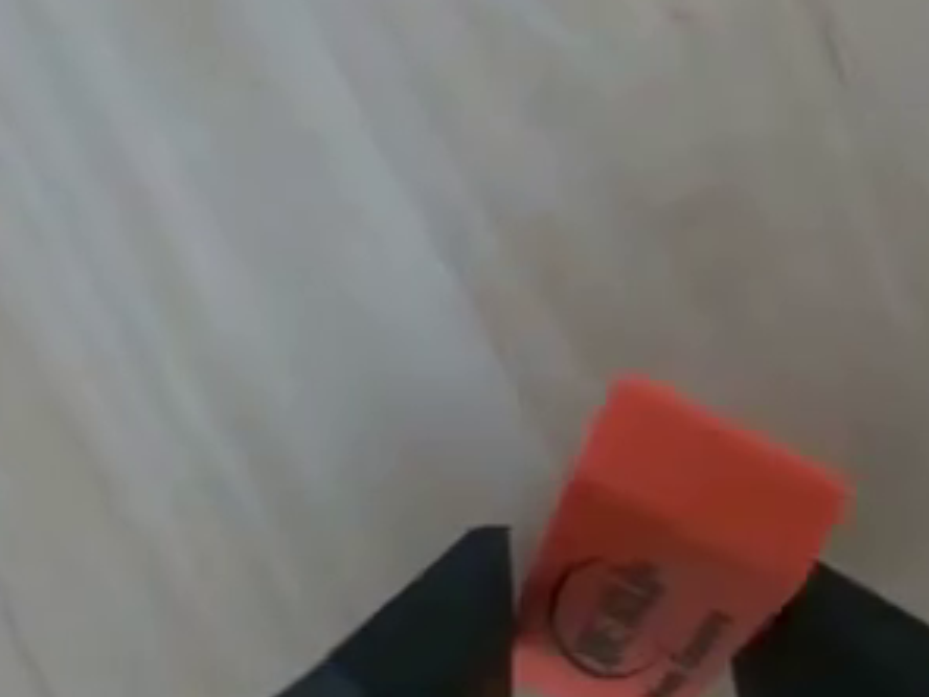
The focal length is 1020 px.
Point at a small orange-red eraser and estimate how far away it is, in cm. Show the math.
Pixel: (663, 560)
Edges: (555, 516), (768, 622)
Span in the image = sqrt((768 - 555)**2 + (622 - 516)**2) = 238 px
Actual span ~ 2.1 cm
Depth = focal length * actual span / span in the image = 1020 * 2.1 / 238 = 9.0 cm
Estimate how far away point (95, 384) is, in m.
0.115
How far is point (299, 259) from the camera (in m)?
0.112
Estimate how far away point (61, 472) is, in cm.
11.7
